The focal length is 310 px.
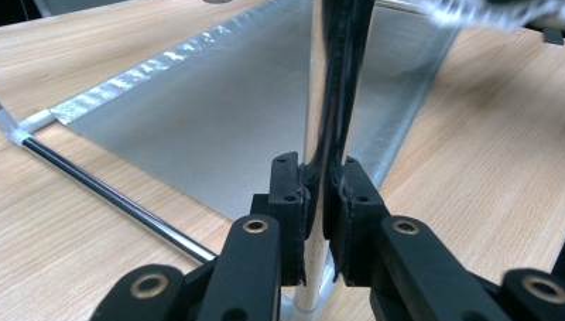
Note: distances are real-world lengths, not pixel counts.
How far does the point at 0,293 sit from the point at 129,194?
7.9 cm

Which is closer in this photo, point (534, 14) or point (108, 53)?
point (534, 14)

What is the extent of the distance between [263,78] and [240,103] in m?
0.050

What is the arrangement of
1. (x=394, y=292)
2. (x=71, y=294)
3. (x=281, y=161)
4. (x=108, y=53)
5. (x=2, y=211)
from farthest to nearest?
(x=108, y=53) > (x=2, y=211) > (x=71, y=294) > (x=281, y=161) > (x=394, y=292)

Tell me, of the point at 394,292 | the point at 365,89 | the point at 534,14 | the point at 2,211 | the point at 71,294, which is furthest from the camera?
the point at 365,89

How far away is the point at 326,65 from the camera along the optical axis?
6.8 centimetres

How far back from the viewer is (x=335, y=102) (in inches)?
2.84

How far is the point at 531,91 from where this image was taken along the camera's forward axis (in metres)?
0.306

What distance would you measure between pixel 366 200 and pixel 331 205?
0.013 meters

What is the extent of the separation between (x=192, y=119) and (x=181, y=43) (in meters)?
0.159

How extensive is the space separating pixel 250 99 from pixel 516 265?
0.756 feet

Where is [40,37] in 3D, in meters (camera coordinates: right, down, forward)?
(-0.306, -0.155, 0.385)

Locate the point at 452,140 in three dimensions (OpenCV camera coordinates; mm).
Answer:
(139, -16, 249)

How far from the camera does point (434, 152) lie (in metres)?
0.240

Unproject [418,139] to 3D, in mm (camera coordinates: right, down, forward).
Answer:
(112, -17, 251)

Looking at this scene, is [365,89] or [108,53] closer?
[365,89]

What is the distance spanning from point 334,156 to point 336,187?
0.41 inches

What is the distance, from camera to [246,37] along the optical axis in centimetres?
38.6

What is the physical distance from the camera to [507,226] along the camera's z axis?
19.0 cm

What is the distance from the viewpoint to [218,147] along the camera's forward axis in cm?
24.0

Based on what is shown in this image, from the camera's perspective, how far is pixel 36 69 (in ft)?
1.072

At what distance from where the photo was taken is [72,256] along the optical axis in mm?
173

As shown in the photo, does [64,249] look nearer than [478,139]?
Yes
